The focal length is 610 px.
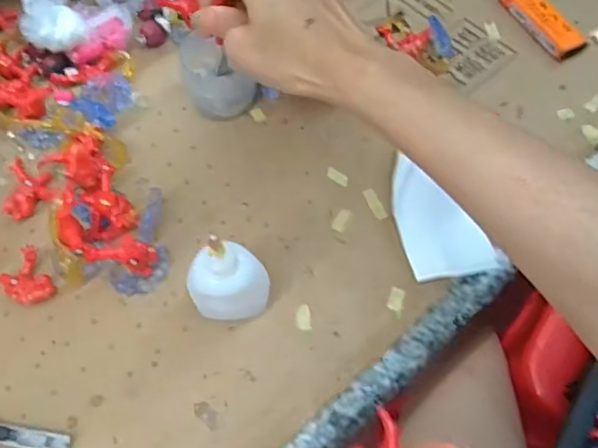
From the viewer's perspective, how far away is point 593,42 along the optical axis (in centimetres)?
45.7

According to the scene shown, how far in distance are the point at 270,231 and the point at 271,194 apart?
27mm

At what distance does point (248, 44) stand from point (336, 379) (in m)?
0.194

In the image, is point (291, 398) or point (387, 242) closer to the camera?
point (291, 398)

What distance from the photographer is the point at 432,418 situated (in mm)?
555

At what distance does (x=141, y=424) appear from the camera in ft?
1.122

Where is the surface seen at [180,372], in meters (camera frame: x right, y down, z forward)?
(-0.070, 0.084, 0.354)

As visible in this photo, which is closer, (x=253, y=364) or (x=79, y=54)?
(x=253, y=364)

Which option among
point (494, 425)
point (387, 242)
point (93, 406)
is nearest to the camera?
point (93, 406)

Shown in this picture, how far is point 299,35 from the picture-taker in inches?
12.06

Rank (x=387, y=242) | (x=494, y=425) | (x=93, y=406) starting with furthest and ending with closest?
(x=494, y=425) > (x=387, y=242) > (x=93, y=406)

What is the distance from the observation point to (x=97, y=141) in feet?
1.320

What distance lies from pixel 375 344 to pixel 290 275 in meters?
0.063

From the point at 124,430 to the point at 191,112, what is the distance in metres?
0.215

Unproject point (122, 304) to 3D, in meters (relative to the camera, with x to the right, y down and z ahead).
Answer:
(-0.110, 0.049, 0.370)

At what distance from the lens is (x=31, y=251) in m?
0.368

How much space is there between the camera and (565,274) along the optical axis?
26.0cm

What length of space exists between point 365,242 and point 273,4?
0.158 m

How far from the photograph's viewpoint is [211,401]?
0.348 m

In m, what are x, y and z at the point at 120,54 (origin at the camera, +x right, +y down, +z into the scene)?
(-0.138, -0.130, 0.442)

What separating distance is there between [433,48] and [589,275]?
0.241 meters

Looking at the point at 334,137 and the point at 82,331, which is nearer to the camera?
the point at 82,331

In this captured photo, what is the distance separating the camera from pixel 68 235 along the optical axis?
1.136ft
